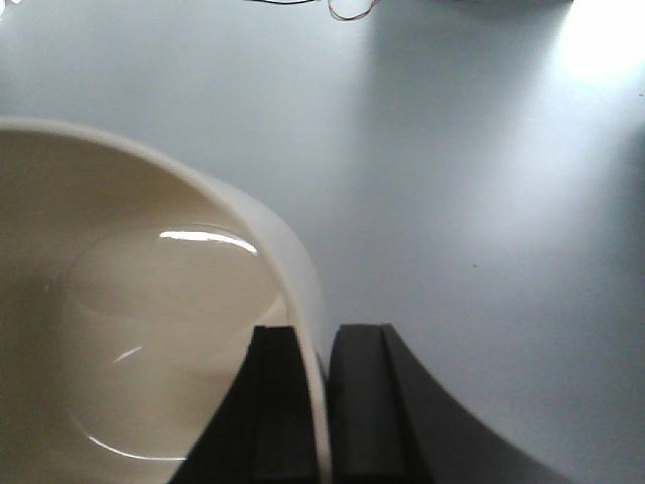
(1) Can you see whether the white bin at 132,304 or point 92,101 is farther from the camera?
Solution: point 92,101
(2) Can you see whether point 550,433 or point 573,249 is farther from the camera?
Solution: point 573,249
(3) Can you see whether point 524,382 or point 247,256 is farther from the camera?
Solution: point 524,382
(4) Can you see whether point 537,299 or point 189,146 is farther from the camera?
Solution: point 189,146
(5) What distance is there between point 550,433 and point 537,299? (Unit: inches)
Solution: 12.8
